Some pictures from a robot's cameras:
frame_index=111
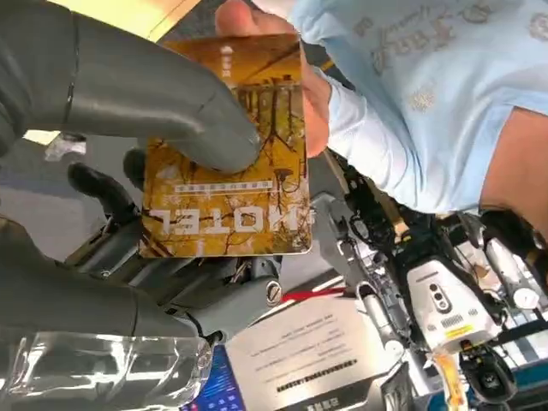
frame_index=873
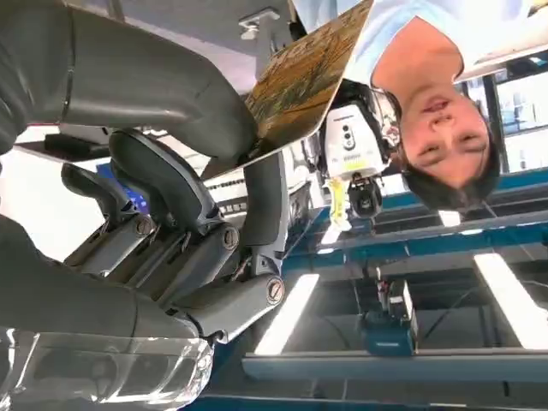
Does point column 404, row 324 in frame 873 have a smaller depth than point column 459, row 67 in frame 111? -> no
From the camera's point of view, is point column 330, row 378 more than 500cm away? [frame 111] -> yes
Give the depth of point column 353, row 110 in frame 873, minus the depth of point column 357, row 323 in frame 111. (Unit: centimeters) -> -559cm
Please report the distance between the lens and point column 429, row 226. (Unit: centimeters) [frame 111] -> 180cm
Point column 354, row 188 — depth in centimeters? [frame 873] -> 210cm
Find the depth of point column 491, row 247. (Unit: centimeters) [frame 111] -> 162cm
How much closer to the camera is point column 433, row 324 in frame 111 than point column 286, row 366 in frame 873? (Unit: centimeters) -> 83cm
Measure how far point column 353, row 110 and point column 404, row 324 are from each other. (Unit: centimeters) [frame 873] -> 119cm
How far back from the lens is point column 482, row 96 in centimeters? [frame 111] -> 57cm
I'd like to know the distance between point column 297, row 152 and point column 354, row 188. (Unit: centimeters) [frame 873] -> 37cm
